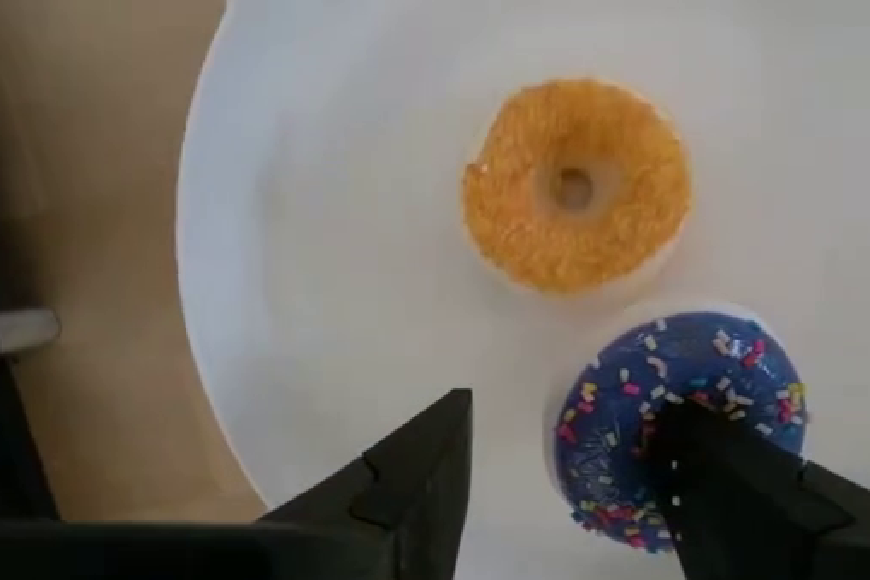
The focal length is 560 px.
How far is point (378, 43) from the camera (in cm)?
12.5
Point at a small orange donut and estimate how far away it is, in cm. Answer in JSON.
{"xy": [576, 178], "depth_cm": 11.2}
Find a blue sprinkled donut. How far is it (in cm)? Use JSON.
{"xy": [705, 358], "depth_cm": 9.3}
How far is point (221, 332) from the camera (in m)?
0.130
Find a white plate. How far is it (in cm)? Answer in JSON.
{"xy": [846, 105], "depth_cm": 12.2}
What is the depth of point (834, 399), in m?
0.131
